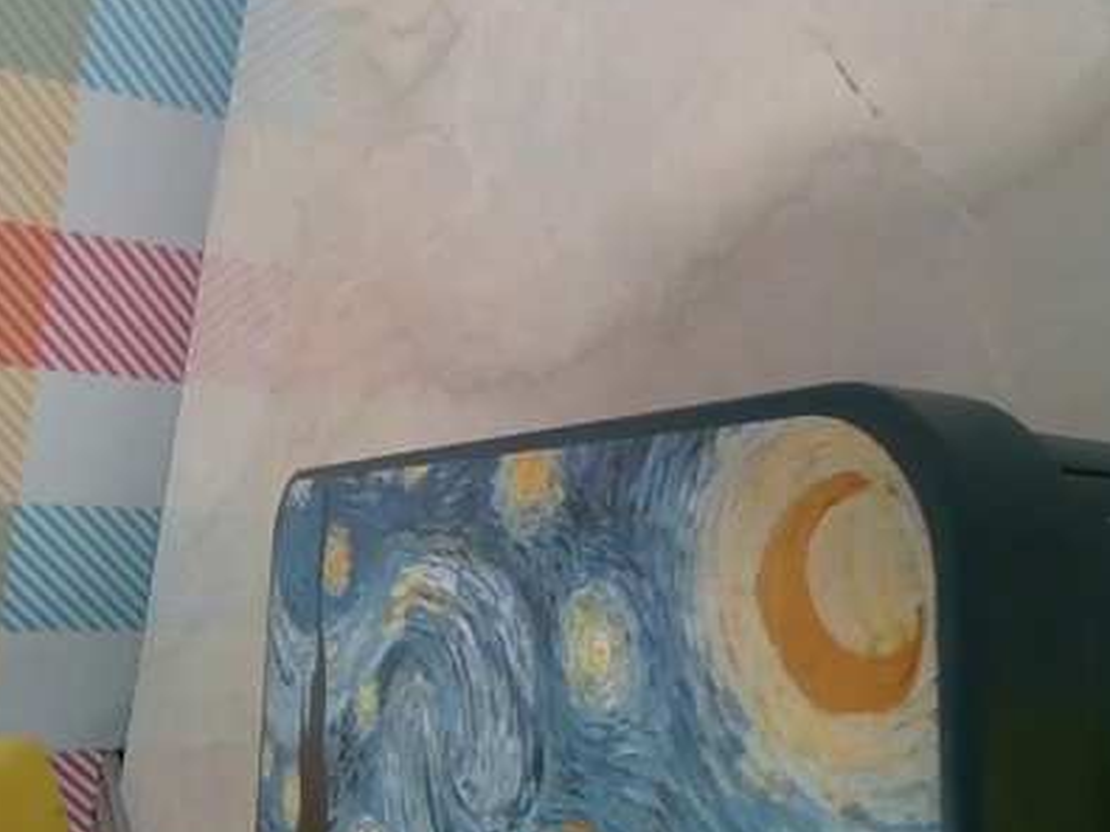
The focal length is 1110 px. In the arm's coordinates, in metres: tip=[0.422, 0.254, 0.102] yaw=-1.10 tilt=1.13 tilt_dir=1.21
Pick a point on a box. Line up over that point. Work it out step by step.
Box: pixel (636, 740)
Spot straight below the gripper: (741, 781)
Error right in the image ≈ -0.017 m
Error up in the image ≈ 0.003 m
Image right, in the arm's axes = (cos(yaw), sin(yaw)) = (cos(-1.10), sin(-1.10)) = (0.454, -0.891)
Image up, in the arm's axes = (-sin(yaw), cos(yaw)) = (0.891, 0.454)
Move = error right * image right + error up * image up = -0.017 * (0.454, -0.891) + 0.003 * (0.891, 0.454) = (-0.005, 0.017) m
New position = tip + move = (0.422, 0.254) + (-0.005, 0.017) = (0.417, 0.271) m
Distance to move = sqrt((-0.005)^2 + 0.017^2) = 0.018 m
Lined up to begin with (within 0.02 m)? 0.018 < 0.02, so yes
